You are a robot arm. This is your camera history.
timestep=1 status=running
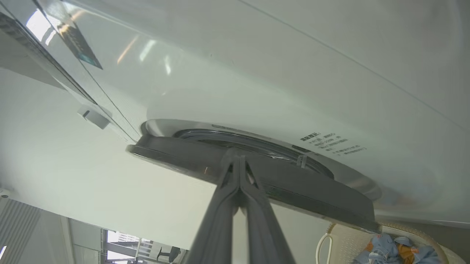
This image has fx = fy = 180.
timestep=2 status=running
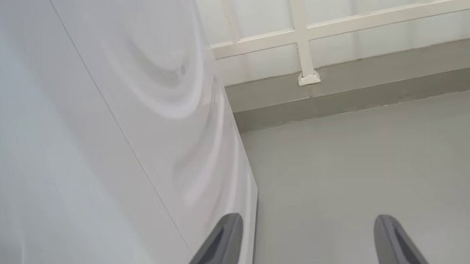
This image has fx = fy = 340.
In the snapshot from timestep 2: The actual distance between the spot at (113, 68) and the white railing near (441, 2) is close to 104.5 cm.
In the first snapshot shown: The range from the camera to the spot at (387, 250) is 46.2 cm.
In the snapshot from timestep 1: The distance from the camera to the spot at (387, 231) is 43.4 cm.
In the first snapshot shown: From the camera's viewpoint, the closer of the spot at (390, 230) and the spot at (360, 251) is the spot at (390, 230).
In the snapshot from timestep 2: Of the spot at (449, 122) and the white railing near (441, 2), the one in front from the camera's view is the spot at (449, 122).
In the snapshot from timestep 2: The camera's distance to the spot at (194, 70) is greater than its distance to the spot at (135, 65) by 17.6 cm.
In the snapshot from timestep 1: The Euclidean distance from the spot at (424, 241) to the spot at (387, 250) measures 12.1 cm.
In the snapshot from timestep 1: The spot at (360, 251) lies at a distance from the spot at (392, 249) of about 7.7 cm.
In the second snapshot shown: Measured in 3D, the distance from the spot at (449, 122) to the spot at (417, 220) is 38.9 cm.
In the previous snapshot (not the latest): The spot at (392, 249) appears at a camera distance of 45.9 cm.
